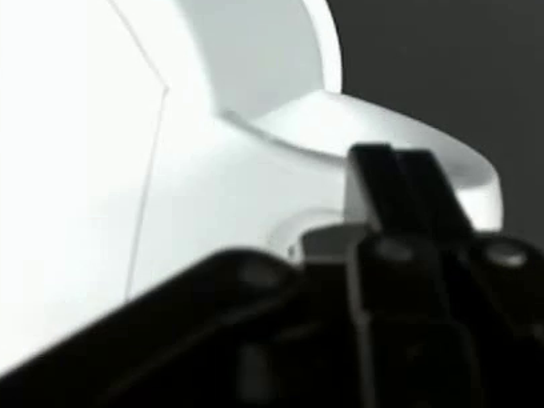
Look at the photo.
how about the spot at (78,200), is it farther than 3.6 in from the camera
Yes.
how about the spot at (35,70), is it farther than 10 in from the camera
No.
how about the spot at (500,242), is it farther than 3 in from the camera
Yes.
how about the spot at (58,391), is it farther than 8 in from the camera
No.
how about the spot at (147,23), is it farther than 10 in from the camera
No.
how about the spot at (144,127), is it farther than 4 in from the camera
Yes.
